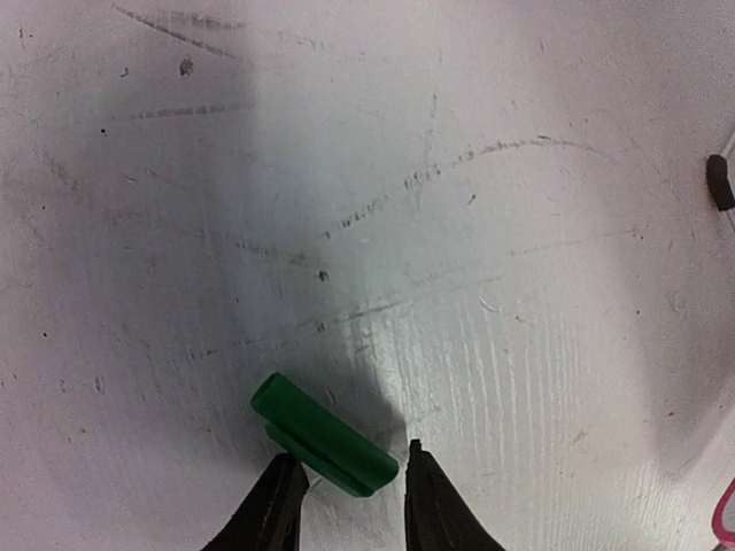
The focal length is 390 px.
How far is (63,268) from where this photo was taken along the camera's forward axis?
0.275 feet

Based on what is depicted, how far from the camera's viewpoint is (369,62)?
0.317ft

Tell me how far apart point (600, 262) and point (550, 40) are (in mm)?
78

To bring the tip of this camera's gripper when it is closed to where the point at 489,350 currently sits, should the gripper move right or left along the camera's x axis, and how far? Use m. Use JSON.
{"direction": "right", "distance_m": 0.038}

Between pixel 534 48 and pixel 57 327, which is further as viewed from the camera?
pixel 534 48

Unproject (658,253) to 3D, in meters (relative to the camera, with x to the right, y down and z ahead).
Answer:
(0.116, -0.006, 0.120)

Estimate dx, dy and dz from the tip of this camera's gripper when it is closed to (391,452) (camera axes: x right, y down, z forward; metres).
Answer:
(0.009, 0.001, 0.009)

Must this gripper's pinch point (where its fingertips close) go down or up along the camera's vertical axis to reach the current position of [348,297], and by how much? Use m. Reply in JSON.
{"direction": "up", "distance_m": 0.044}

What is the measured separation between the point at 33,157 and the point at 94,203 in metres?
0.027

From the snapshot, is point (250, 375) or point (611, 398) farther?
point (611, 398)

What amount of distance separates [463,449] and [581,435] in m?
0.050

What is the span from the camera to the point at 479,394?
0.350 feet

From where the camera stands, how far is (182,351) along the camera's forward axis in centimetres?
9.1

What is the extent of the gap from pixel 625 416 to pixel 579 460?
0.087 ft

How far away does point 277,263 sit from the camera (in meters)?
0.095

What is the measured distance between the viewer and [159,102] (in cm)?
8.7

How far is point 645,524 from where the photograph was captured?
13.3cm

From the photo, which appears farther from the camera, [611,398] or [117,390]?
[611,398]

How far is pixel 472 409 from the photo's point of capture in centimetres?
10.7

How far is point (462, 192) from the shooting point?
10.3cm

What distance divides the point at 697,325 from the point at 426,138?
15.1 cm

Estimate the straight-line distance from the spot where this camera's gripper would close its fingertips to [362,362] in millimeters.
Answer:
28

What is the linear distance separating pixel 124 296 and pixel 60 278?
21 mm

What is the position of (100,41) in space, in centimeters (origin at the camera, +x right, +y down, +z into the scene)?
(-7.3, -6.5, 8.2)

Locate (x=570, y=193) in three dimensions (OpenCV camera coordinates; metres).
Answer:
(0.067, -0.024, 0.110)
